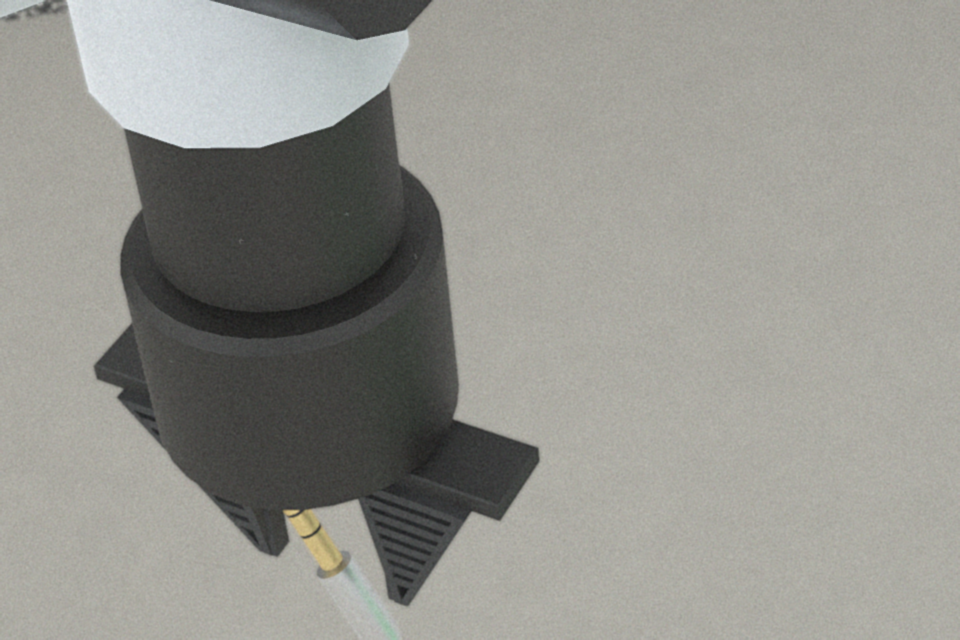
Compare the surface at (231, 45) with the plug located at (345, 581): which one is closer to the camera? surface at (231, 45)
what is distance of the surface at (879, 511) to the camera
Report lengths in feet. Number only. 6.6
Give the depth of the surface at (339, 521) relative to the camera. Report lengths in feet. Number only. 6.6
